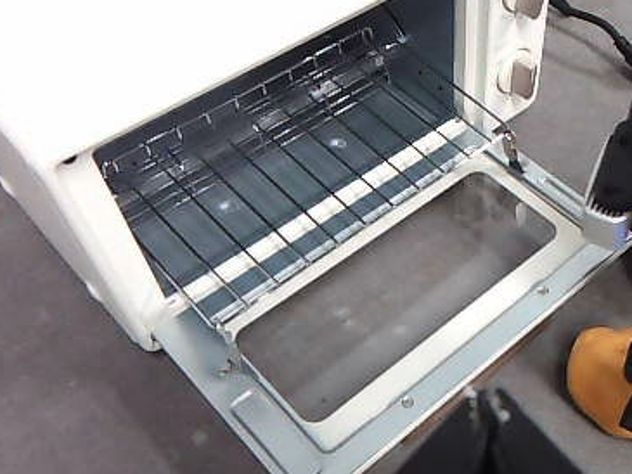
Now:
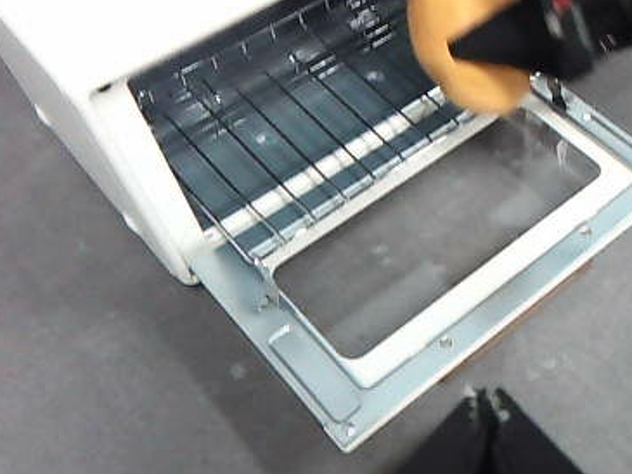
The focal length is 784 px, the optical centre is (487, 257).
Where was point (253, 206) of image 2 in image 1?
[216, 272]
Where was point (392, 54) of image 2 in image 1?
[353, 123]
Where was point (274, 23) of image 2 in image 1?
[238, 95]
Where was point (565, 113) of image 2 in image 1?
[522, 176]
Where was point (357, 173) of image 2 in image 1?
[319, 238]
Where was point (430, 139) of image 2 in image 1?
[391, 203]
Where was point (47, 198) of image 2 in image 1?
[8, 267]
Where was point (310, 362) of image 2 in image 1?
[272, 426]
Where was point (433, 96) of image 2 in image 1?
[393, 162]
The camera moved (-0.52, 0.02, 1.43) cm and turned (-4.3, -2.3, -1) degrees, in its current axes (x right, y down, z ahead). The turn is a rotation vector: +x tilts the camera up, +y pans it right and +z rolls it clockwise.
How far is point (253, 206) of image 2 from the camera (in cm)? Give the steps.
Match in image 1: (216, 272)
Lens distortion: small
Without the rotation = (216, 272) rotated by (4.3, 2.3, 1) degrees = (251, 209)
Parallax in y = 209 - 206 = 3 px, too small to triangulate
Depth ~ 50.9 cm
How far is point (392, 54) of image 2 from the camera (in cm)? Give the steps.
Match in image 1: (353, 123)
Lens distortion: small
Without the rotation = (353, 123) rotated by (4.3, 2.3, 1) degrees = (386, 60)
Parallax in x = 386 - 392 = -6 px, too small to triangulate
Depth ~ 61.7 cm
